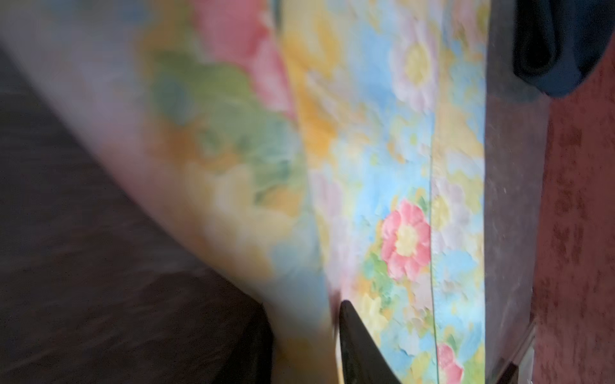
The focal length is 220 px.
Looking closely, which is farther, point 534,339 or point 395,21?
point 534,339

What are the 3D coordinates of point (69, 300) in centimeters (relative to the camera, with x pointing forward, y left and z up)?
(6.1, 6.6, -2.9)

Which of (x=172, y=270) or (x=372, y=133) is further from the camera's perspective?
(x=372, y=133)

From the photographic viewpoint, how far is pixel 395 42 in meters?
0.10

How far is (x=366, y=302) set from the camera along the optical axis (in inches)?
4.31

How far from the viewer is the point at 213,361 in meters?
0.09

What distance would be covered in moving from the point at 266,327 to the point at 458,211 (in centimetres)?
14.6

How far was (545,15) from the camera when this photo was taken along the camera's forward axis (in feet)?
0.83

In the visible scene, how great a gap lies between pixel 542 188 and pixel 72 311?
71.6 centimetres

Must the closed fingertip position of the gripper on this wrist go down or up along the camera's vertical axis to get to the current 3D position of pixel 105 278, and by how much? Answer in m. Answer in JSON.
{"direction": "up", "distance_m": 0.026}

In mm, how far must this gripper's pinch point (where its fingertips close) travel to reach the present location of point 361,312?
33

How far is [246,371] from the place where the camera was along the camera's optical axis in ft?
0.20

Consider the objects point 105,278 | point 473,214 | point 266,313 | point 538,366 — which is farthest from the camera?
point 538,366

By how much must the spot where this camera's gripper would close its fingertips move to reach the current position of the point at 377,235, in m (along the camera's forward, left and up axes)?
(0.017, -0.038, 0.029)

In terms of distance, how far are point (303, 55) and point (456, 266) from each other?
6.47 inches

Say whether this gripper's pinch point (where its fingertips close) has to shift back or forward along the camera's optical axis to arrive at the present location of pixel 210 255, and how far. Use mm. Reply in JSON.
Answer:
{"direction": "back", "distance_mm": 17}

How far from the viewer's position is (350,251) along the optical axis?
101 millimetres

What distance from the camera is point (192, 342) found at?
0.262 feet

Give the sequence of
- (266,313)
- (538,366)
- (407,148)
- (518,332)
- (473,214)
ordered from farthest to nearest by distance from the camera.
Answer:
(538,366), (518,332), (473,214), (407,148), (266,313)

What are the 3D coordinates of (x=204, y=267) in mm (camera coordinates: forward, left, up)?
(81, 37, -27)

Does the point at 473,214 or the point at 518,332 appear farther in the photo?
the point at 518,332

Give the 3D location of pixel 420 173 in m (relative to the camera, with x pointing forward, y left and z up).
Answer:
(0.126, -0.067, 0.009)

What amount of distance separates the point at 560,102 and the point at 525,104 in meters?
0.28

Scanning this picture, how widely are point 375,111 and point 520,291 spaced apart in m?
0.53

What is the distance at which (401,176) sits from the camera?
0.12m

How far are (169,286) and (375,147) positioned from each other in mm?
98

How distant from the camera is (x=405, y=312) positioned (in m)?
0.13
